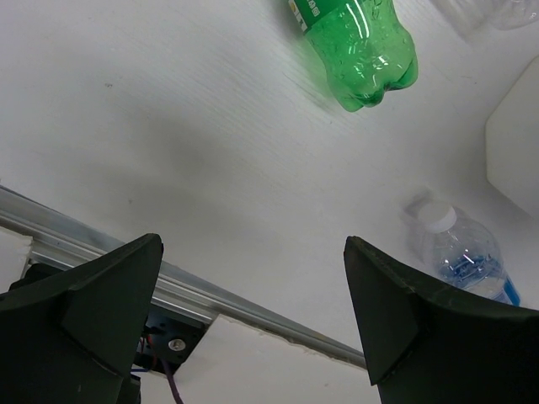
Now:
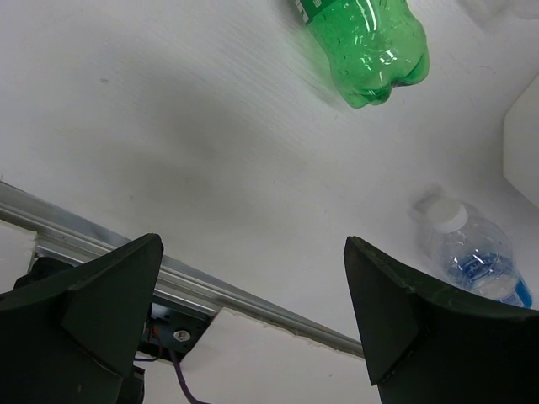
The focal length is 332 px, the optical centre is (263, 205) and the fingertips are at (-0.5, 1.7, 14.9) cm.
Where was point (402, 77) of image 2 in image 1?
[394, 81]
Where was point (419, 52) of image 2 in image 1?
[409, 58]
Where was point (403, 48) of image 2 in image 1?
[394, 54]
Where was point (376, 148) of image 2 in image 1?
[369, 153]
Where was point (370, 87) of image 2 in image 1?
[365, 91]
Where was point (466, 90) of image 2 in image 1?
[451, 98]
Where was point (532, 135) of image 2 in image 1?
[512, 139]
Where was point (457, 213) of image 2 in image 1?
[447, 213]
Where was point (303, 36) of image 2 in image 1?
[301, 46]
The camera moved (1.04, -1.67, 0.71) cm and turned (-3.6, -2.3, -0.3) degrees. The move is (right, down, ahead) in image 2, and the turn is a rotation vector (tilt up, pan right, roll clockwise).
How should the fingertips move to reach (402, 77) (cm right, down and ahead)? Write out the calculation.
Match in image 1: (394, 81)
Lens distortion: small
With the camera's turn undone = (394, 81) rotated by (3.6, 2.3, 0.3) degrees = (414, 55)
Parallax in y = 55 - 77 = -22 px
Pixels from centre = 55 - 205 = -150 px
Depth = (focal length * move down - pixels from centre * move ahead) / parallax = (332 * (-1.67) - (-150) * 0.71) / (-22) = (-554.44 - (-106.5)) / (-22) = -447.94 / (-22) = 20.4 cm
Right of the camera ≈ 8.7 cm
Down from the camera ≈ -8.0 cm
From the fingertips = (right, down, depth) - fingertips = (8.7, -8.0, 20.4) - (-0.5, 1.7, 14.9) = (9.2, -9.7, 5.5) cm
Would closing now pinch that exact spot? no
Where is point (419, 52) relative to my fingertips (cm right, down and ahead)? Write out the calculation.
Match in image 1: (409, 58)
Lens distortion: small
With the camera's turn undone = (409, 58) rotated by (3.6, 2.3, 0.3) degrees = (431, 30)
Parallax in y = 30 - 52 = -22 px
Pixels from centre = 30 - 205 = -175 px
Depth = (focal length * move down - pixels from centre * move ahead) / parallax = (332 * (-1.67) - (-175) * 0.71) / (-22) = (-554.44 - (-124.25)) / (-22) = -430.19 / (-22) = 19.6 cm
Right of the camera ≈ 9.3 cm
Down from the camera ≈ -9.1 cm
From the fingertips = (right, down, depth) - fingertips = (9.3, -9.1, 19.6) - (-0.5, 1.7, 14.9) = (9.8, -10.8, 4.7) cm
Would closing now pinch that exact spot? no
